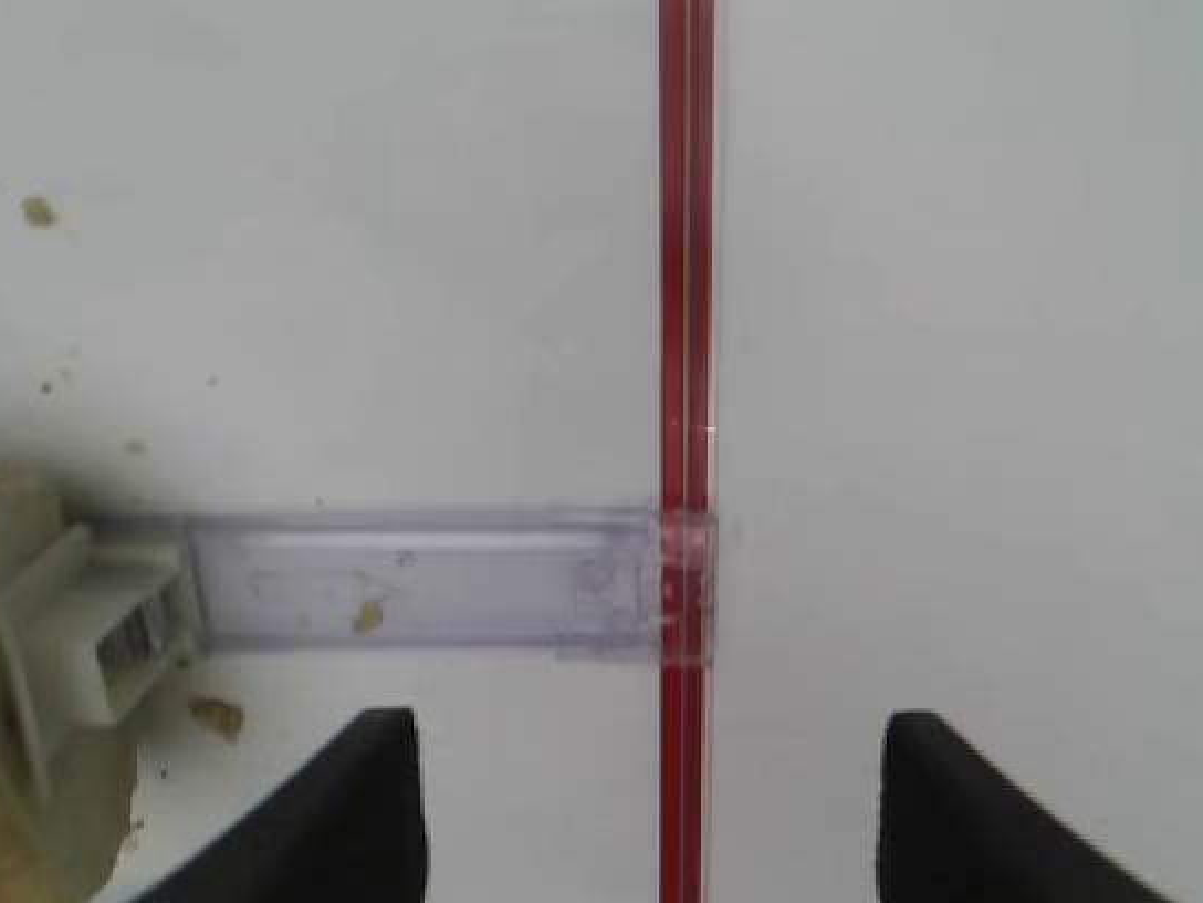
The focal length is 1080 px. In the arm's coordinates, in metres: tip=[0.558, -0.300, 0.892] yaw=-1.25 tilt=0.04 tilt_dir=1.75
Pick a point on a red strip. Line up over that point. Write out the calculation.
Red strip: pixel (688, 333)
Spot straight below the gripper: (674, 443)
Error right in the image ≈ 0.003 m
Error up in the image ≈ 0.024 m
Image right, in the arm's axes = (cos(yaw), sin(yaw)) = (cos(-1.25), sin(-1.25)) = (0.315, -0.949)
Image up, in the arm's axes = (-sin(yaw), cos(yaw)) = (0.949, 0.315)
Move = error right × image right + error up × image up = 0.003 × (0.315, -0.949) + 0.024 × (0.949, 0.315) = (0.024, 0.005) m
Target = tip + move = (0.558, -0.300) + (0.024, 0.005) = (0.582, -0.295) m
Length of the move = √(0.024² + 0.005²) = 0.025 m
Already lined up (within 0.02 m)? 0.025 ≥ 0.02, so no
